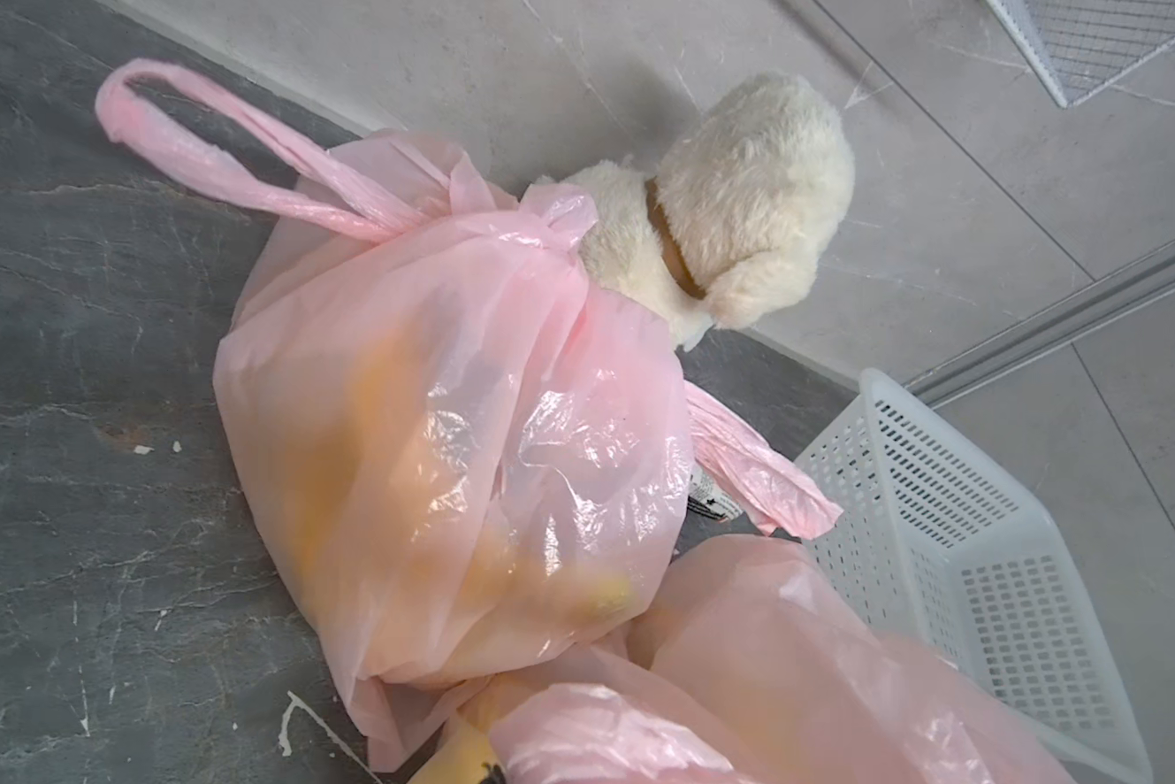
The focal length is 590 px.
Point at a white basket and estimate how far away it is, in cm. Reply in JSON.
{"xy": [946, 559], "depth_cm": 67.9}
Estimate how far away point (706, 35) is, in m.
0.429
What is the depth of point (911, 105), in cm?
48.2
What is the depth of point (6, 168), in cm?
29.6
